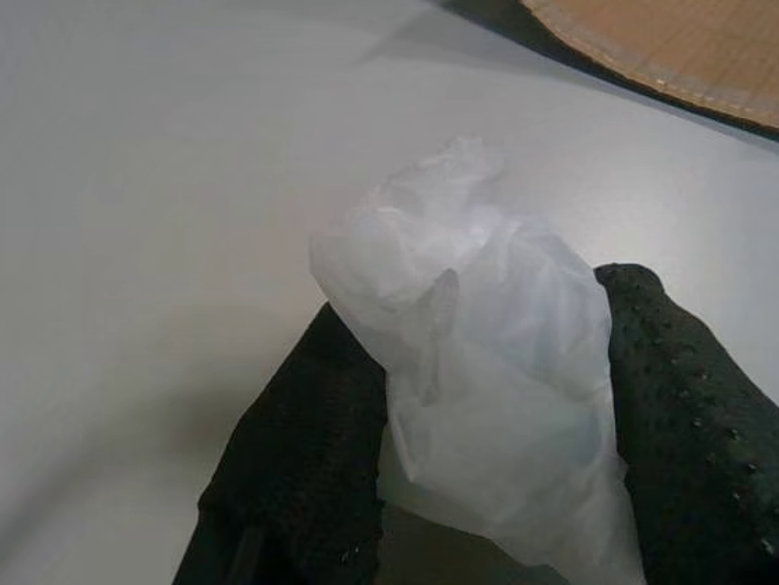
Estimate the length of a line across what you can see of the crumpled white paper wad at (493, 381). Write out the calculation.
Real span ≈ 2.9 cm
Endpoints: (387, 415), (607, 345)
Span in pixels = √((607 − 387)² + (415 − 345)²) = 231 px
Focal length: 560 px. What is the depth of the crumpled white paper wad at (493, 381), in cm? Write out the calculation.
Depth = focal length × real span ÷ span in pixels = 560 × 2.9 ÷ 231 = 7.0 cm
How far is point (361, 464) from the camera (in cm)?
6.3
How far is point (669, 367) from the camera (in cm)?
6.3
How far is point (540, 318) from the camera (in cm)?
6.8
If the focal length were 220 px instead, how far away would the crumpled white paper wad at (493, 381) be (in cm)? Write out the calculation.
Depth = focal length × real span ÷ span in pixels = 220 × 2.9 ÷ 231 = 2.8 cm
